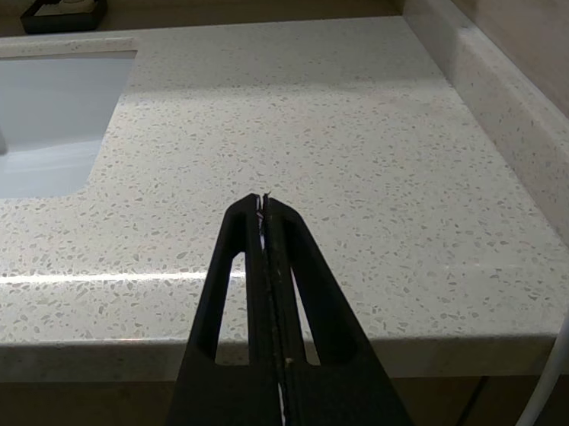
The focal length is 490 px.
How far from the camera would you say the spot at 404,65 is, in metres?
about 0.462 m
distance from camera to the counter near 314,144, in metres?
about 0.363 m
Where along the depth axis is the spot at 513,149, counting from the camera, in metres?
about 0.334 m
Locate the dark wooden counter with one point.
I don't see any dark wooden counter in this image.
